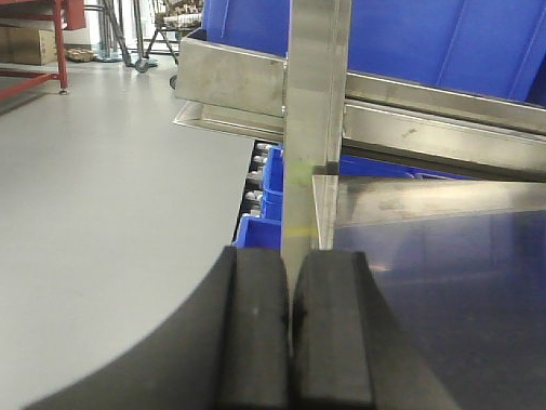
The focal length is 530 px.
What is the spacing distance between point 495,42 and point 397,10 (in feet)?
0.438

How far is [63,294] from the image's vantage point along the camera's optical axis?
61.09 inches

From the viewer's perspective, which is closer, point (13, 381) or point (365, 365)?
point (365, 365)

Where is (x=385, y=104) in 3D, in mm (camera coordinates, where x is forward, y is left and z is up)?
(602, -128, 115)

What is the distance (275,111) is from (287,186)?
0.281 feet

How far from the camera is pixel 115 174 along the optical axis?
239.1 cm

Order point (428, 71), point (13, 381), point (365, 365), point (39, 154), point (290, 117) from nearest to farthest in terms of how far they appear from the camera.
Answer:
point (365, 365) < point (290, 117) < point (428, 71) < point (13, 381) < point (39, 154)

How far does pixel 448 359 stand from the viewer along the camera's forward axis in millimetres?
301

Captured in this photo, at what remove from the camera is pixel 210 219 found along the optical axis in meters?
2.037

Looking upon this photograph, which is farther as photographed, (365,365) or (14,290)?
(14,290)

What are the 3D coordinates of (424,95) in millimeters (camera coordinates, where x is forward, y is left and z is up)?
(597, -171, 123)

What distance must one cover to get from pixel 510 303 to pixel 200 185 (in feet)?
6.687

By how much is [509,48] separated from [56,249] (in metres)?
1.541

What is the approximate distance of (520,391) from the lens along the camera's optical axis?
0.282m

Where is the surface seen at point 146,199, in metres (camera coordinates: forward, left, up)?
(2.170, 0.510, 0.022)

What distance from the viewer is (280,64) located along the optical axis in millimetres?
572

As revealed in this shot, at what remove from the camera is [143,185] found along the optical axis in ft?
7.543

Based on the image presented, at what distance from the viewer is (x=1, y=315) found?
1464mm

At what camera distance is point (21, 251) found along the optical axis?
1.761 metres

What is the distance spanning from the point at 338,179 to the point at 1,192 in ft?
6.570

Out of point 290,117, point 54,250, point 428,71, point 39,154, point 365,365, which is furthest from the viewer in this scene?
point 39,154

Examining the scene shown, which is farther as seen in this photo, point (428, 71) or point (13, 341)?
point (13, 341)

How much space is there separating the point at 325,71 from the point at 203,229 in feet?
4.820
